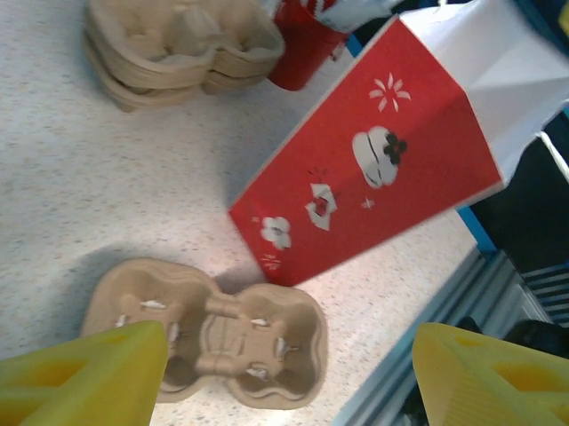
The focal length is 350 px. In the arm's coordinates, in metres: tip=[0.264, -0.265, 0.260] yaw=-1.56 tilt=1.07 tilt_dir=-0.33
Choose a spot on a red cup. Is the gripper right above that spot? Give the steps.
Red cup: at (311, 42)
Spot straight below the gripper: (133, 377)
Offset right in the picture ~ 0.121 m
Offset up in the picture ~ 0.397 m
Picture right, in the arm's axes = (cos(yaw), sin(yaw)) = (cos(-1.56), sin(-1.56)) = (0.011, -1.000)
Picture up, in the arm's axes = (-sin(yaw), cos(yaw)) = (1.000, 0.011)
Move = offset right * picture right + offset up * picture up = 0.121 * (0.011, -1.000) + 0.397 * (1.000, 0.011) = (0.398, -0.117) m
New position = tip + move = (0.264, -0.265) + (0.398, -0.117) = (0.662, -0.382) m
Distance to move = sqrt(0.398**2 + (-0.117)**2) = 0.415 m
Lined up (within 0.02 m)? 0.415 >= 0.02, so no
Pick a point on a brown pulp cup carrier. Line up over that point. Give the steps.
Brown pulp cup carrier: at (260, 339)
Spot straight below the gripper: (133, 377)
Offset right in the picture ~ 0.112 m
Offset up in the picture ~ 0.040 m
Picture right, in the arm's axes = (cos(yaw), sin(yaw)) = (cos(-1.56), sin(-1.56)) = (0.011, -1.000)
Picture up, in the arm's axes = (-sin(yaw), cos(yaw)) = (1.000, 0.011)
Move = offset right * picture right + offset up * picture up = 0.112 * (0.011, -1.000) + 0.040 * (1.000, 0.011) = (0.041, -0.112) m
New position = tip + move = (0.264, -0.265) + (0.041, -0.112) = (0.305, -0.377) m
Distance to move = sqrt(0.041**2 + (-0.112)**2) = 0.119 m
Lined up to begin with (within 0.02 m)? 0.119 >= 0.02, so no
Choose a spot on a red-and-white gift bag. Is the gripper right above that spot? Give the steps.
Red-and-white gift bag: at (425, 128)
Spot straight below the gripper: (133, 377)
Offset right in the picture ~ 0.097 m
Offset up in the picture ~ 0.128 m
Picture right, in the arm's axes = (cos(yaw), sin(yaw)) = (cos(-1.56), sin(-1.56)) = (0.011, -1.000)
Picture up, in the arm's axes = (-sin(yaw), cos(yaw)) = (1.000, 0.011)
Move = offset right * picture right + offset up * picture up = 0.097 * (0.011, -1.000) + 0.128 * (1.000, 0.011) = (0.129, -0.096) m
New position = tip + move = (0.264, -0.265) + (0.129, -0.096) = (0.393, -0.361) m
Distance to move = sqrt(0.129**2 + (-0.096)**2) = 0.161 m
Lined up (within 0.02 m)? 0.161 >= 0.02, so no
